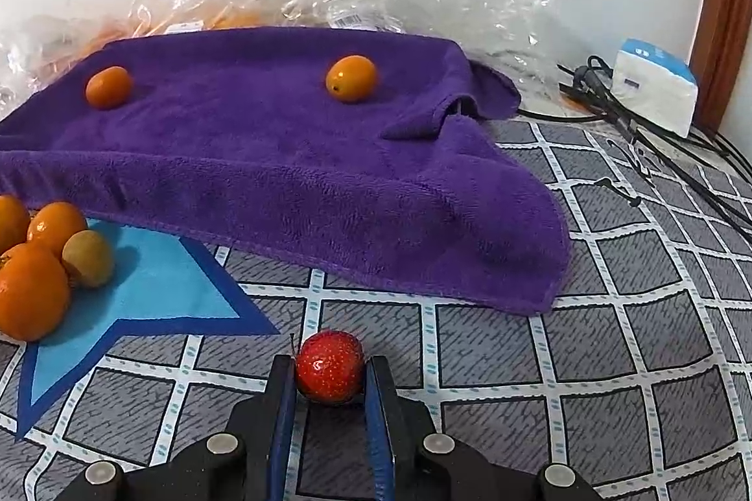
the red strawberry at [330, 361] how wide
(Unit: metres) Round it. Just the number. 0.02
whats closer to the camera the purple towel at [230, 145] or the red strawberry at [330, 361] red strawberry
